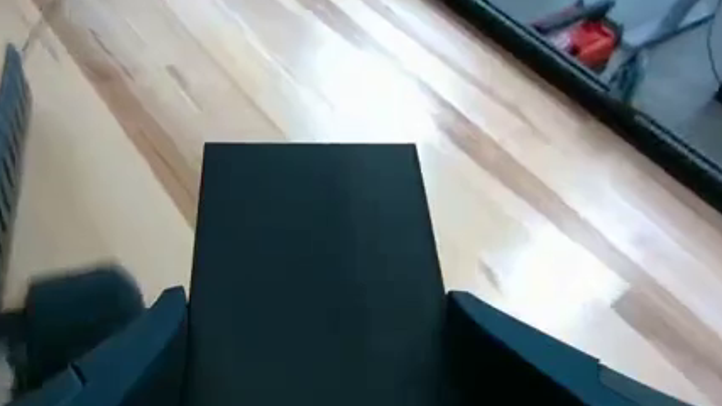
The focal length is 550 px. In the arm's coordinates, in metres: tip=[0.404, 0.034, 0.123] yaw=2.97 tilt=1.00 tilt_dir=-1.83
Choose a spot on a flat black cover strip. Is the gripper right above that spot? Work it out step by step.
Flat black cover strip: at (311, 318)
Where the gripper would land: (339, 324)
Error right in the image: about -0.008 m
Error up in the image: about -0.006 m
Image right, in the arm's axes = (cos(yaw), sin(yaw)) = (cos(2.97), sin(2.97)) = (-0.985, 0.171)
Image up, in the arm's axes = (-sin(yaw), cos(yaw)) = (-0.171, -0.985)
Move = error right * image right + error up * image up = -0.008 * (-0.985, 0.171) + (-0.006) * (-0.171, -0.985) = (0.009, 0.005) m
Goal = tip + move = (0.404, 0.034) + (0.009, 0.005) = (0.413, 0.039) m
Distance to move = sqrt(0.009^2 + 0.005^2) = 0.010 m
Lined up (within 0.02 m)? 0.010 < 0.02, so yes
